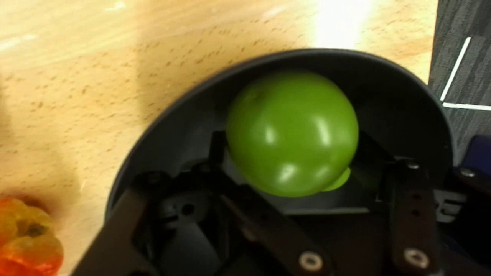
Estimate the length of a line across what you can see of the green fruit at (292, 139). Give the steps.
Real span ≈ 6.2 cm
Edge pixels: (292, 71), (292, 197)
Span in the image = 197 - 71 = 126 px
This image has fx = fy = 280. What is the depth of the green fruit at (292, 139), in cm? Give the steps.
Depth = focal length * real span / span in the image = 280 * 6.2 / 126 = 13.8 cm
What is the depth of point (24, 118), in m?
0.150
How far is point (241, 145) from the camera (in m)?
0.136
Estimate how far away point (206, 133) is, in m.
0.171
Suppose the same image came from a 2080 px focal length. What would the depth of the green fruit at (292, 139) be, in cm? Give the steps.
Depth = focal length * real span / span in the image = 2080 * 6.2 / 126 = 102.3 cm
